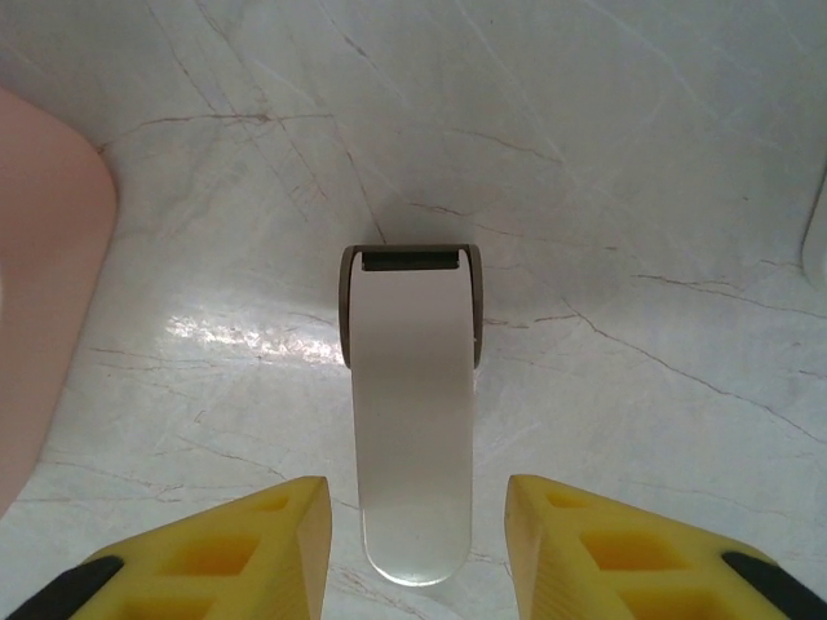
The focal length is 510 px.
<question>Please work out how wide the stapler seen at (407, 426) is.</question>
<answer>Roughly 22 millimeters</answer>
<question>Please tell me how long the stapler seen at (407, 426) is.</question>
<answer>Roughly 68 millimeters</answer>
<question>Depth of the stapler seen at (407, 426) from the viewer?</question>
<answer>Roughly 93 millimeters</answer>
